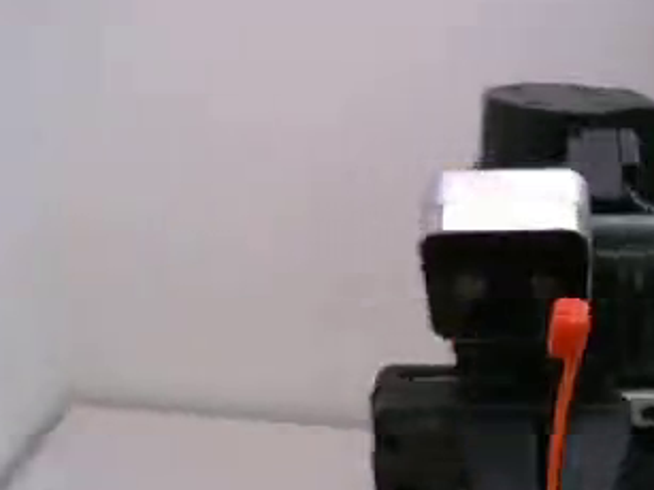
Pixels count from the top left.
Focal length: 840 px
The surface at (627, 433) or the surface at (288, 173), farther from camera?
Options: the surface at (627, 433) | the surface at (288, 173)
=> the surface at (288, 173)
Please identify which of the surface at (480, 484) and the surface at (278, 182) is nearest the camera.
Options: the surface at (480, 484) | the surface at (278, 182)
=> the surface at (480, 484)
Given the surface at (516, 269) and the surface at (131, 459), return the one closer to the camera.
Options: the surface at (131, 459) | the surface at (516, 269)
=> the surface at (516, 269)
From where this photo was taken, how far away is the surface at (435, 148)?
Options: 1.81 meters | 0.90 meters
=> 0.90 meters
Please compute the straight-line distance between the surface at (278, 182) and the surface at (435, 148).
Options: 0.12 meters | 0.27 meters | 0.40 meters | 0.18 meters
=> 0.18 meters
